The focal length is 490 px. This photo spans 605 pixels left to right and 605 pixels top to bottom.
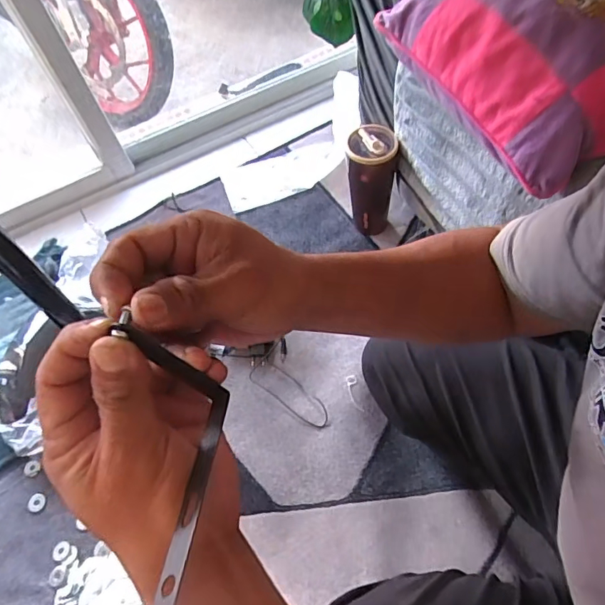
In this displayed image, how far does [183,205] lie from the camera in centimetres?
103.4

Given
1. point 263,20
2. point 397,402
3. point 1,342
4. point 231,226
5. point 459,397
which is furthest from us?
point 263,20

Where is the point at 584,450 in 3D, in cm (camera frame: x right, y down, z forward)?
(19.6, 10.2, 32.8)

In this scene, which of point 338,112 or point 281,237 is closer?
point 281,237

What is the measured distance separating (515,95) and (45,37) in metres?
0.740

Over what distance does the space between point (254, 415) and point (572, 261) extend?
0.591 m

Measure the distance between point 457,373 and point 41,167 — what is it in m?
1.334

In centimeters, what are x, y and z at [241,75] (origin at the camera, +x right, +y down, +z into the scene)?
(-22.4, -84.8, 180.2)

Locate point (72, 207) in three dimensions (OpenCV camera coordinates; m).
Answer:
(-0.477, -0.201, 1.049)

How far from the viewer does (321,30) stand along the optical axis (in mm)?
796

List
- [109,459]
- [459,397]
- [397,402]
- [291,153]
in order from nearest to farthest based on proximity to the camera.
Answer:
1. [109,459]
2. [459,397]
3. [397,402]
4. [291,153]

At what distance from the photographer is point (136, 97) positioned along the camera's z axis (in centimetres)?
160.6

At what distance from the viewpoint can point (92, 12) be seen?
1.383 metres

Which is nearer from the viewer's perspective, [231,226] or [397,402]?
[231,226]

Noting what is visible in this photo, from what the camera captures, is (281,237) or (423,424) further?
(281,237)

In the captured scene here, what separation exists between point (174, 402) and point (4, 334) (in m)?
0.796

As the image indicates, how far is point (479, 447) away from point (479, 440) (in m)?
0.011

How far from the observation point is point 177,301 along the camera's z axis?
0.821ft

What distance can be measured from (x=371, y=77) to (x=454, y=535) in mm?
705

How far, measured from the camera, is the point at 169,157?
3.633ft

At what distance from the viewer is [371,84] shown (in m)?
0.781

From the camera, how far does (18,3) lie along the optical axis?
0.753 meters

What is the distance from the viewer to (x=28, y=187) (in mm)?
1427
